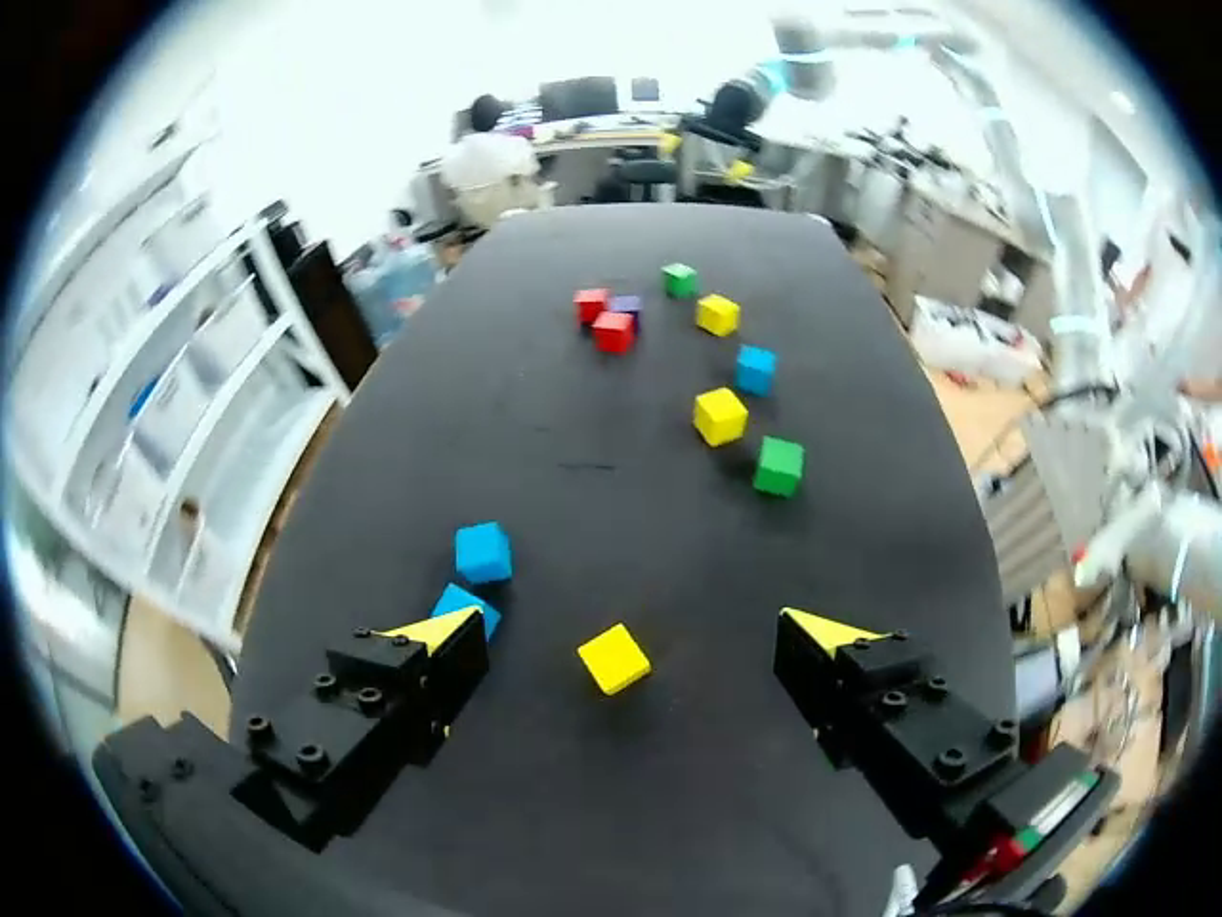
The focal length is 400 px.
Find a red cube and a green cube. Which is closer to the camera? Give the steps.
Red cube: pixel (613, 325), depth ≈ 38.4 cm
Green cube: pixel (778, 472), depth ≈ 27.5 cm
Compare the depths: 27.5 < 38.4
Answer: green cube
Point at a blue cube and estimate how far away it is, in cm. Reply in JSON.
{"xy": [482, 545], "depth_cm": 25.1}
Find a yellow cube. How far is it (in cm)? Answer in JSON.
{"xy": [613, 658], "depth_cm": 20.7}
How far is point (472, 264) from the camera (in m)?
0.584
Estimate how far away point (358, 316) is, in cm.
148.0
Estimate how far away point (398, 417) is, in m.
0.370
